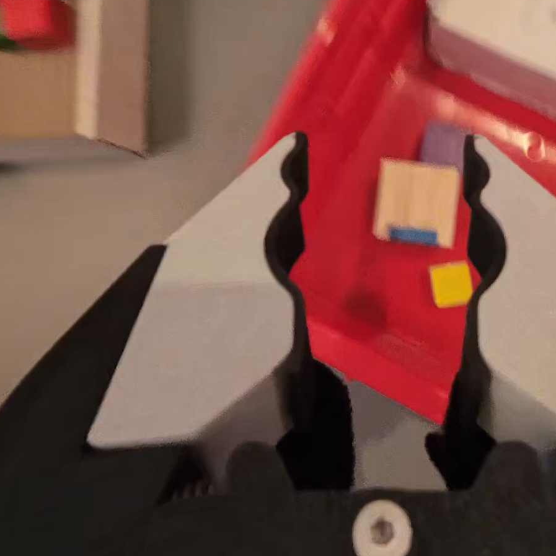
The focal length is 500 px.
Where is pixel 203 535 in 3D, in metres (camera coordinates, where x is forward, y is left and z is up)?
(0.058, 0.006, -0.024)

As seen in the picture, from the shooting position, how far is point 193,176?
30.8 cm

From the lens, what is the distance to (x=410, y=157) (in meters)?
0.27

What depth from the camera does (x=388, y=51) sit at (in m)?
0.24

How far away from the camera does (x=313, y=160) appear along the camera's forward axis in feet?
0.76

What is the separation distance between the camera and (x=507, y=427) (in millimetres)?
69

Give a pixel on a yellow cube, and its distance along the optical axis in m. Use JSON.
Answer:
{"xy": [451, 284], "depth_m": 0.254}

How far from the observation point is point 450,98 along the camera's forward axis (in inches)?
10.32

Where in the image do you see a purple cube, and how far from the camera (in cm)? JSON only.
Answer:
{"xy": [442, 142], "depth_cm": 24.3}

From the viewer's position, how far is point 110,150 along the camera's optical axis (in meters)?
0.32

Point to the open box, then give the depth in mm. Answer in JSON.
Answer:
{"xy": [111, 45], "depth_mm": 271}

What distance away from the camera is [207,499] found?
0.06 meters

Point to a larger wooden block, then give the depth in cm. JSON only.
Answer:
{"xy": [416, 200], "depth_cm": 23.7}
